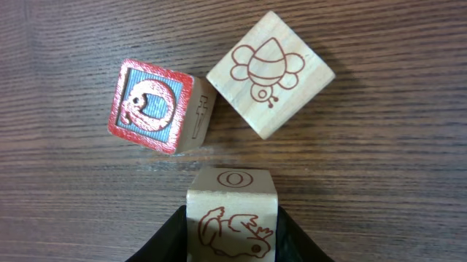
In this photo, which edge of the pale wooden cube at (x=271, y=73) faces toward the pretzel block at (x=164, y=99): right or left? Left
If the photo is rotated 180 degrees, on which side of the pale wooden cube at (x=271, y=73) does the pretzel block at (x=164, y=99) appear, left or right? Right
